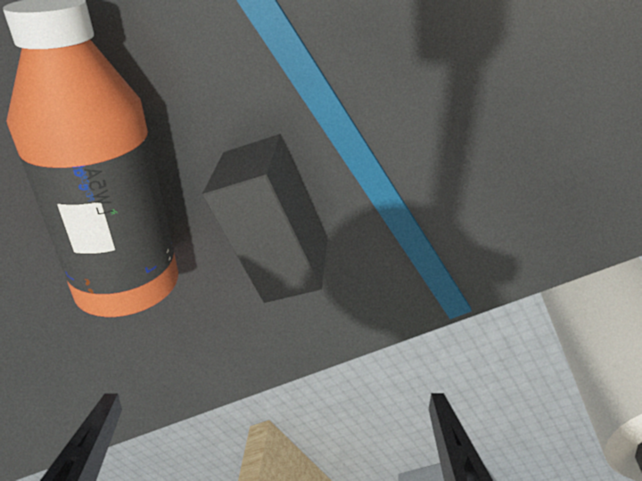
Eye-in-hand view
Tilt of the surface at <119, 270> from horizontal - 26 deg
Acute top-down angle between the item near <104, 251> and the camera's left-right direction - 89 deg
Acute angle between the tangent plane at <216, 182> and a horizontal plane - 90 deg
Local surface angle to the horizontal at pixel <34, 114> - 29 deg
